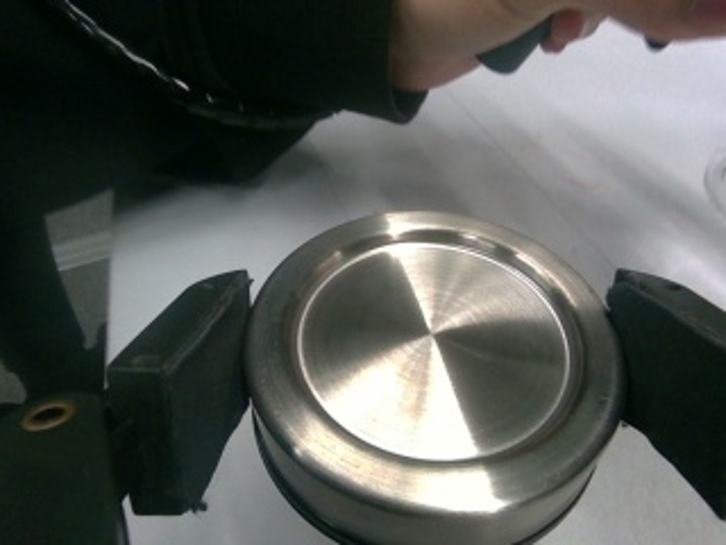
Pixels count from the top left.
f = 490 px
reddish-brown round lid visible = No.
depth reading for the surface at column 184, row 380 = 0.07m.
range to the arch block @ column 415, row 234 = Not in view.
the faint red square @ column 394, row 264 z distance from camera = No faint red square in this image.
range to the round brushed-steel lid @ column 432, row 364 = 0.08m.
